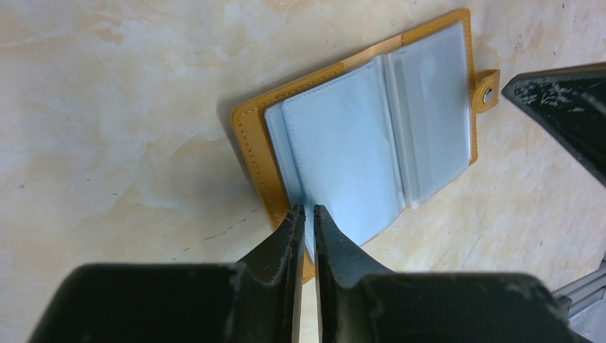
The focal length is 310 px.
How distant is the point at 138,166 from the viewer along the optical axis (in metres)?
0.11

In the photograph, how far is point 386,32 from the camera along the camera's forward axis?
15.8 centimetres

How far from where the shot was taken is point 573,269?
1.446ft

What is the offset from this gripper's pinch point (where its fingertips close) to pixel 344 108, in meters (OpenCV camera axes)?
(0.018, -0.050, 0.003)

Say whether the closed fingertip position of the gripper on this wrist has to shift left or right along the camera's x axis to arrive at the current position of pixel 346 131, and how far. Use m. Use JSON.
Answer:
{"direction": "right", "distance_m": 0.019}

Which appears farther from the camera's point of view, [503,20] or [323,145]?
[503,20]

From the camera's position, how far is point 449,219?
0.24 meters

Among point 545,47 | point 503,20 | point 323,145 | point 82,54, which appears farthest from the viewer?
point 545,47

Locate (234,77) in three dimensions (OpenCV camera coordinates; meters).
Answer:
(-0.030, -0.038, 0.124)

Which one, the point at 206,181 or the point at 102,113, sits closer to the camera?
the point at 102,113

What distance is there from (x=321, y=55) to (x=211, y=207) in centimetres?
8.4

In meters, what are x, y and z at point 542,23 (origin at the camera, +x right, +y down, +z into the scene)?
(0.178, -0.112, 0.232)

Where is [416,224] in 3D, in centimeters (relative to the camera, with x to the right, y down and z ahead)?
(7.5, 3.7, 21.4)

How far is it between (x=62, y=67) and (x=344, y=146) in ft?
0.38

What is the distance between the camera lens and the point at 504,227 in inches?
11.39

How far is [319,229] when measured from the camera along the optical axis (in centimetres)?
11.8

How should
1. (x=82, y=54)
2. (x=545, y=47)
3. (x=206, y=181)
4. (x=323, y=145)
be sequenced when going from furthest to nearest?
1. (x=545, y=47)
2. (x=323, y=145)
3. (x=206, y=181)
4. (x=82, y=54)

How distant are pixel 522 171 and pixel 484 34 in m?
0.14

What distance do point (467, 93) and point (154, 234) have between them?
0.637 ft

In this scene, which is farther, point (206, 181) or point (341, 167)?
point (341, 167)

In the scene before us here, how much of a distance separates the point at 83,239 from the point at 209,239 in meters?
0.05

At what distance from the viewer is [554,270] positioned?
400mm

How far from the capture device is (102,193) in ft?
0.36

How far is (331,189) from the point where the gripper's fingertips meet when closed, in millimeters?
18

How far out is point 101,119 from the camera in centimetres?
10.4

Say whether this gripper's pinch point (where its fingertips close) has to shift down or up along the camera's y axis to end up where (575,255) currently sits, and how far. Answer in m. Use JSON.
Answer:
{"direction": "down", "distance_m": 0.099}

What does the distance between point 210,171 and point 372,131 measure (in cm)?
8.6
